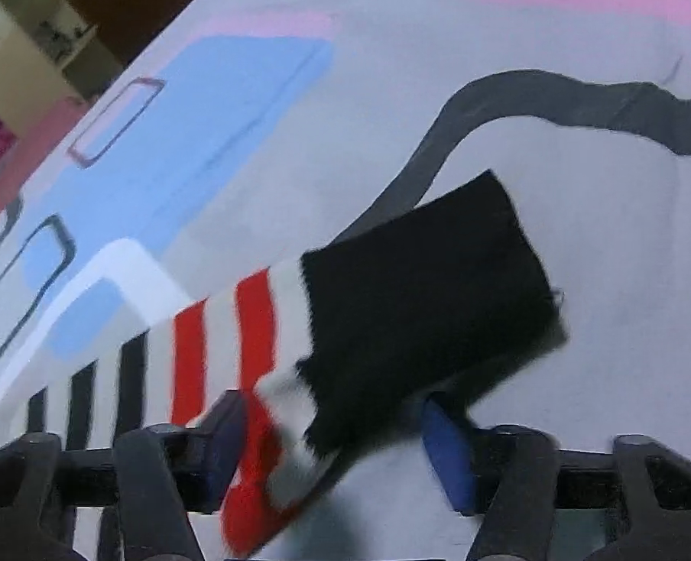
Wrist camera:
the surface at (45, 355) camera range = 11.4 inches
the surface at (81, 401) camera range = 9.5 inches
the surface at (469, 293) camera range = 6.1 inches
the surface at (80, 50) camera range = 95.8 inches
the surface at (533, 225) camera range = 6.7 inches
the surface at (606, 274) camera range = 5.7 inches
